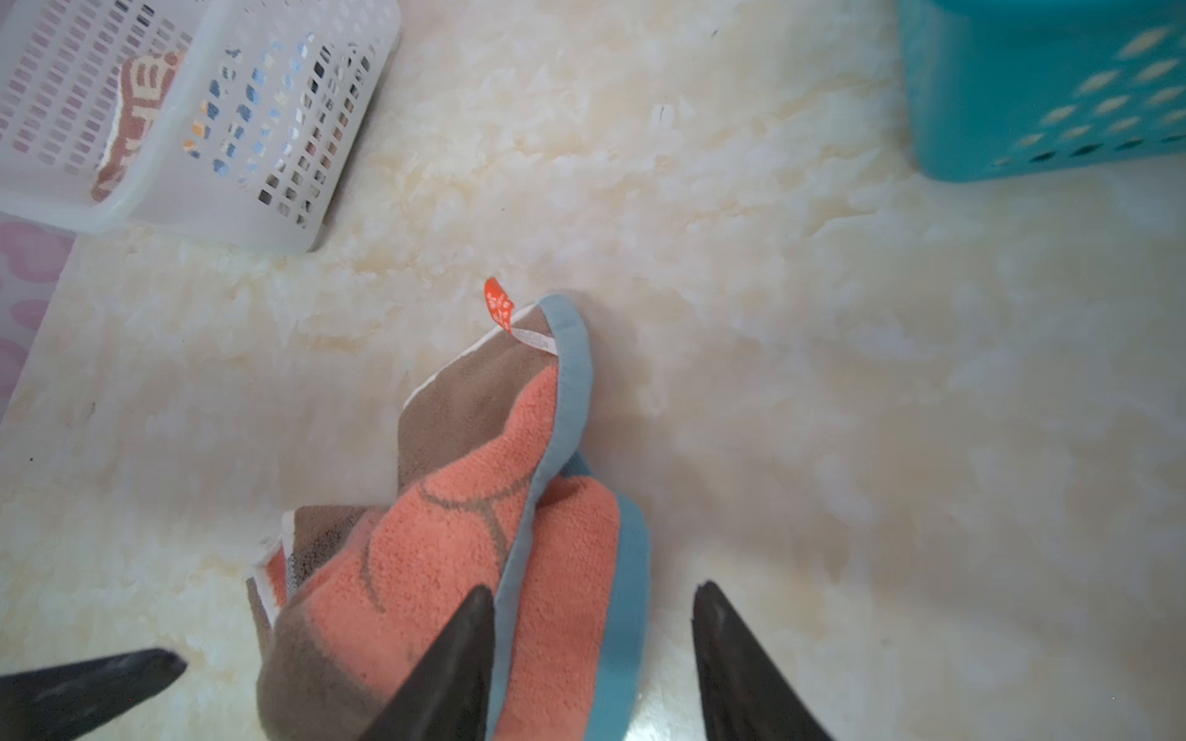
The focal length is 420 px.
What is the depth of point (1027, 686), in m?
0.127
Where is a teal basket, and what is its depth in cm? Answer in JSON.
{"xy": [1039, 83], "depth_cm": 10.5}
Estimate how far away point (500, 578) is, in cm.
12.3
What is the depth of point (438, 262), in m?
0.253
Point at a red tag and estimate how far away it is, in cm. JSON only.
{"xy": [500, 304], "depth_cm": 16.1}
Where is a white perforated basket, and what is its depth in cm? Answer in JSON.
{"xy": [232, 176], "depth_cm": 22.8}
